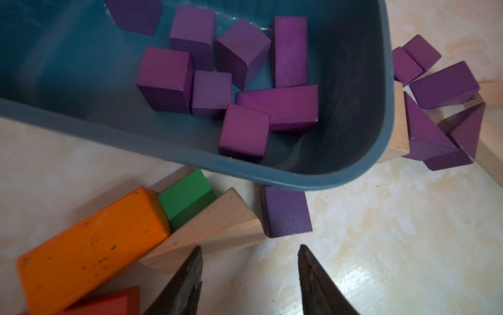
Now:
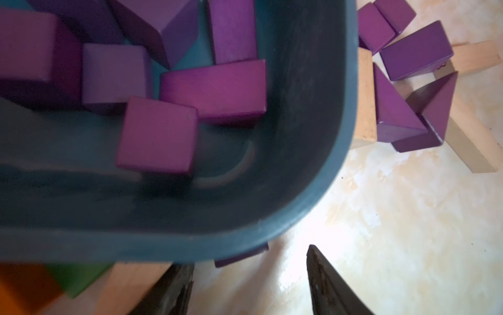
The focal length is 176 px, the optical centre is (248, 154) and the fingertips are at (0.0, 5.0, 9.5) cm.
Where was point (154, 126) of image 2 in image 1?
[243, 124]
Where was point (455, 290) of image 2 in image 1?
out of view
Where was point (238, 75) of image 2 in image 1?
[296, 95]
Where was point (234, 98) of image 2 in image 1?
[293, 111]
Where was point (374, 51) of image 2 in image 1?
[404, 83]
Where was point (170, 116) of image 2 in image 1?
[253, 118]
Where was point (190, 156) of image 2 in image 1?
[265, 146]
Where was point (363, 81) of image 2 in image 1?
[396, 103]
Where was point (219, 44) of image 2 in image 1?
[279, 74]
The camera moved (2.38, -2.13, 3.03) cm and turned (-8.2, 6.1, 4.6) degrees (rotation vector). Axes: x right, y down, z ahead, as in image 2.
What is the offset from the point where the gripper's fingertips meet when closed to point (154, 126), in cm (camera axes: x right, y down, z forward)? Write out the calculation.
In image 1: (243, 124)
Lens distortion: small
With the camera's turn undone = (243, 124) rotated by (8.2, -6.1, -4.6) degrees = (220, 98)
Disparity in x = 220 - 154 = 66 px
Pixels from centre = 220 - 248 = -28 px
Depth = (focal length * move right - pixels from centre * move ahead) / disparity = (176 * 2.38 - (-28) * 3.03) / 66 = (418.88 - (-84.84)) / 66 = 503.72 / 66 = 7.6 cm
Right of the camera = (x - centre x) * depth / focal length = (154 - 248) * 7.6 / 176 = -4.1 cm
Down from the camera = (y - centre y) * depth / focal length = (126 - 154) * 7.6 / 176 = -1.2 cm
Offset = (right, down, depth) - fingertips = (-4.1, -1.2, 7.6) - (0.0, 5.0, 9.5) = (-4.1, -6.2, -1.9) cm
Between the fingers? no
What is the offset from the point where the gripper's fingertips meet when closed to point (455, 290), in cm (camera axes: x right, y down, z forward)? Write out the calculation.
In image 1: out of view, so can't triangulate
Estimated depth: about 13.4 cm
Right of the camera: about 15.8 cm
Down from the camera: about 9.7 cm
Offset = (right, down, depth) - fingertips = (15.8, 9.7, 13.4) - (0.0, 5.0, 9.5) = (15.8, 4.7, 3.9) cm
Between the fingers? no
